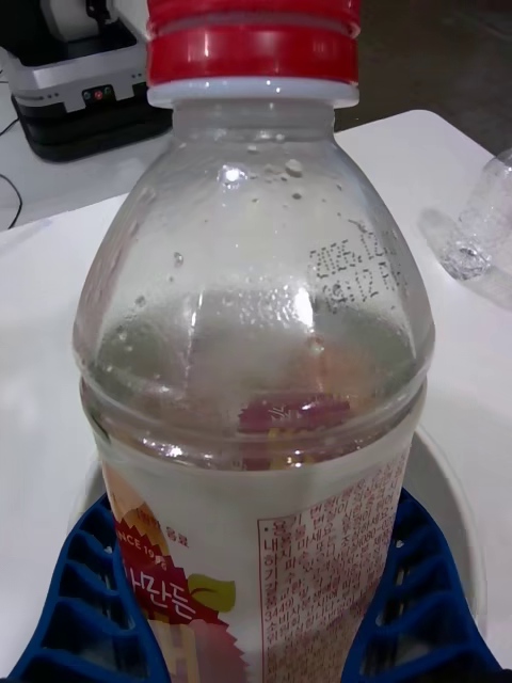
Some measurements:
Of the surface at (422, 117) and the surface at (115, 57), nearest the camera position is the surface at (422, 117).
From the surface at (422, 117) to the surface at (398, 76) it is 2.31 m.
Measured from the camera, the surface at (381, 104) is 2.47 m away.
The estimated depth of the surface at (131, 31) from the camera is 1.93 m.
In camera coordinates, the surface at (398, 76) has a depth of 2.68 m.
